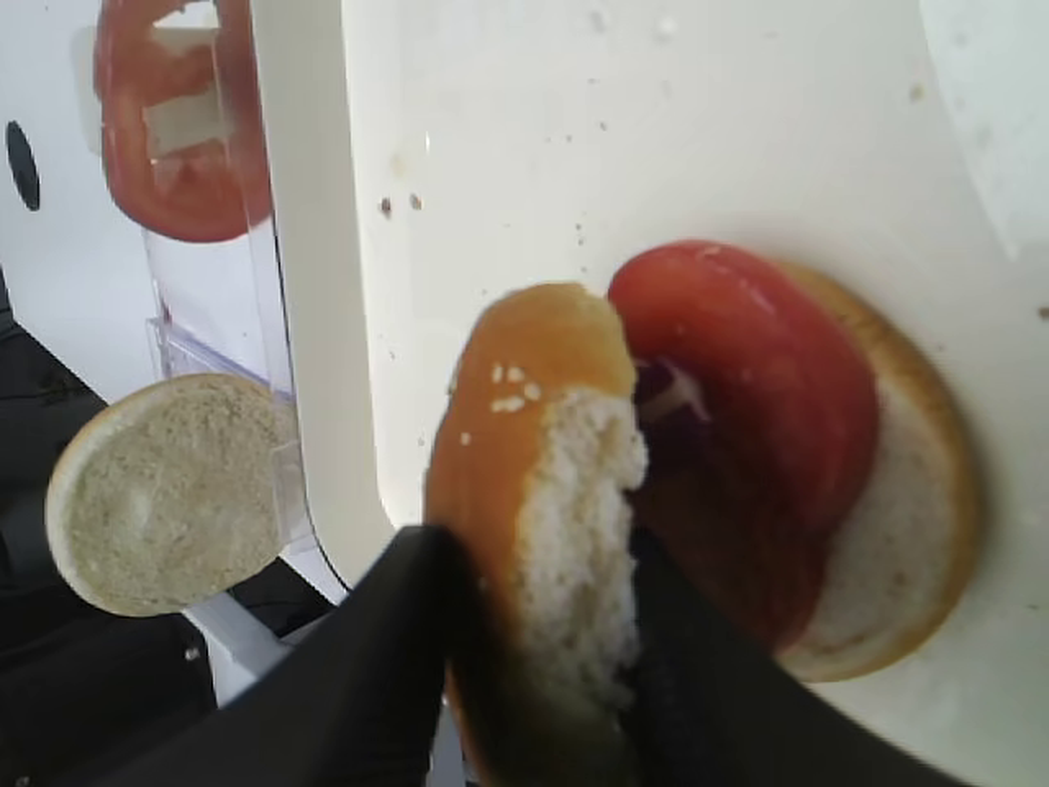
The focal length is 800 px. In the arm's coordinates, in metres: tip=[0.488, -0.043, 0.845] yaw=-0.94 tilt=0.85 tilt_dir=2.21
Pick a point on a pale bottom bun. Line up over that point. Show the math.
Pale bottom bun: at (158, 517)
Where the gripper would land: (680, 505)
Gap right in the picture ≈ -0.196 m
Gap up in the picture ≈ -0.082 m
Picture right, in the arm's axes = (cos(yaw), sin(yaw)) = (cos(-0.94), sin(-0.94)) = (0.590, -0.808)
Picture up, in the arm's axes = (-sin(yaw), cos(yaw)) = (0.808, 0.590)
Move = gap right × picture right + gap up × picture up = -0.196 × (0.590, -0.808) + (-0.082) × (0.808, 0.590) = (-0.182, 0.110) m
Target = tip + move = (0.488, -0.043) + (-0.182, 0.110) = (0.306, 0.067) m
Length of the move = √((-0.182)² + 0.110²) = 0.213 m
Lined up already (within 0.02 m)? 0.213 ≥ 0.02, so no
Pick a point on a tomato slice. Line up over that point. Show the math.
Tomato slice: at (781, 474)
Where the gripper would land: (680, 505)
Gap right in the picture ≈ 0.014 m
Gap up in the picture ≈ 0.009 m
Picture right, in the arm's axes = (cos(yaw), sin(yaw)) = (cos(-0.94), sin(-0.94)) = (0.590, -0.808)
Picture up, in the arm's axes = (-sin(yaw), cos(yaw)) = (0.808, 0.590)
Move = gap right × picture right + gap up × picture up = 0.014 × (0.590, -0.808) + 0.009 × (0.808, 0.590) = (0.016, -0.006) m
Target = tip + move = (0.488, -0.043) + (0.016, -0.006) = (0.504, -0.049) m
Length of the move = √(0.016² + (-0.006)²) = 0.017 m
Lined up already (within 0.02 m)? 0.017 < 0.02, so yes
